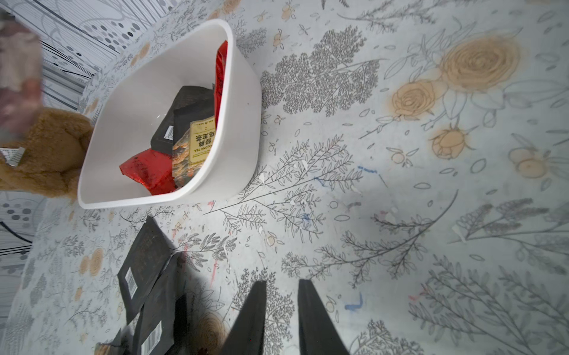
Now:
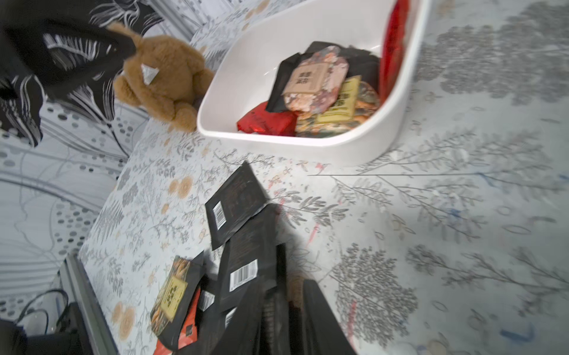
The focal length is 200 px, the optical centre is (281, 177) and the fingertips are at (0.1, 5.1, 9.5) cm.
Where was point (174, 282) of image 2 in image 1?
out of view
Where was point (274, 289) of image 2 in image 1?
[175, 347]
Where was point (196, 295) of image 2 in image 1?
out of view
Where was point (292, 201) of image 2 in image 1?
[194, 244]
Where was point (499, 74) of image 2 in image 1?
[316, 93]
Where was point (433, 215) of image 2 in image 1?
[293, 223]
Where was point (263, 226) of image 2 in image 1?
[167, 281]
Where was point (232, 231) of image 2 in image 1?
[144, 295]
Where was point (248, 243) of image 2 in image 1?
[155, 305]
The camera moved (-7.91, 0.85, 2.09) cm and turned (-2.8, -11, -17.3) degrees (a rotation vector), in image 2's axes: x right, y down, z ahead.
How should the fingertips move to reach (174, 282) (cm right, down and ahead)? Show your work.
Match in image 1: out of view, so can't triangulate
Depth ~ 25.4 cm
Right of the camera ~ -13.7 cm
Down from the camera ~ 12.5 cm
From the fingertips = (right, down, depth) - fingertips = (-13.7, 12.5, 25.4) - (0.1, 5.1, 9.5) = (-13.8, 7.4, 15.9) cm
Would closing now pinch that exact spot? no
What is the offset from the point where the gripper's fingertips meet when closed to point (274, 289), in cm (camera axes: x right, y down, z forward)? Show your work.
Match in image 1: (175, 347)
Lens distortion: small
Without the rotation = (175, 347) rotated by (2.8, 11, 17.3) degrees = (185, 288)
Disparity in x = 185 - 274 = -89 px
Pixels from centre = 185 - 281 = -96 px
Depth = (focal length * move right - pixels from centre * move ahead) / disparity = (200 * (-7.91) - (-96) * 2.09) / (-89) = (-1582 - (-200.64)) / (-89) = -1381.36 / (-89) = 15.5 cm
Right of the camera ~ -0.6 cm
Down from the camera ~ 8.1 cm
From the fingertips = (right, down, depth) - fingertips = (-0.6, 8.1, 15.5) - (0.1, 5.1, 9.5) = (-0.7, 3.0, 6.0) cm
Would closing now pinch that exact spot? no
